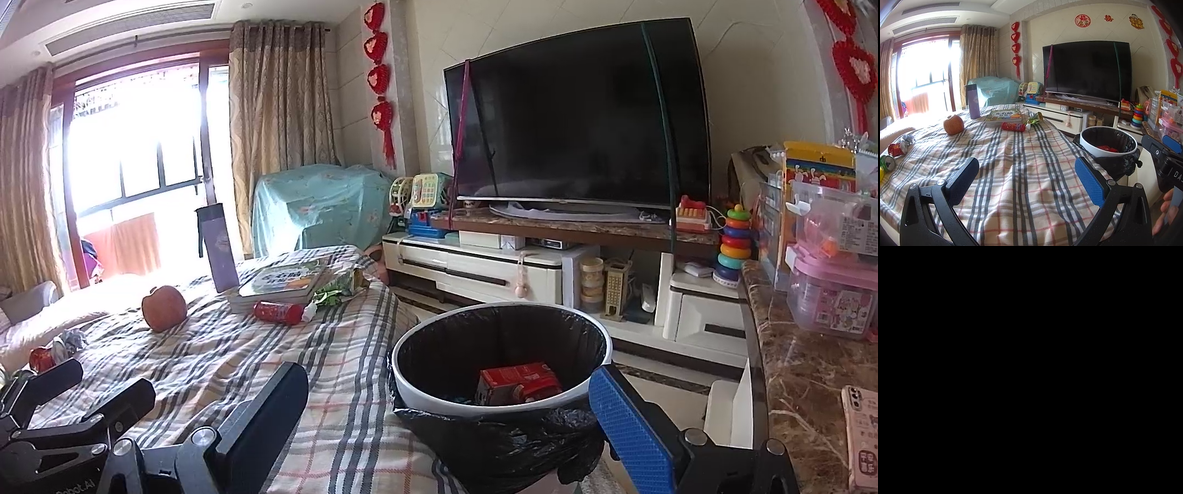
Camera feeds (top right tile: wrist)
What distance is the purple flask located at (974, 102) from the camera at? Report lengths in cm. Leave out the unit.
Answer:
59.2
At what distance from the camera does the apple located at (953, 125) appear? Report lengths in cm. Leave out the unit.
Answer:
41.6
Is the distance from the camera to pixel (1094, 45) smaller than the distance from the camera to the green wrapper located at (1036, 119)? True or false?
Answer:
false
Please report the distance between the lens and the plaid-covered table located at (1012, 160). Report lengths in cm. Leave out the unit.
Answer:
28.1
How far into the scene is pixel (932, 89), counting from the camera? Report lengths in cm. Leave out the unit.
Answer:
271.9
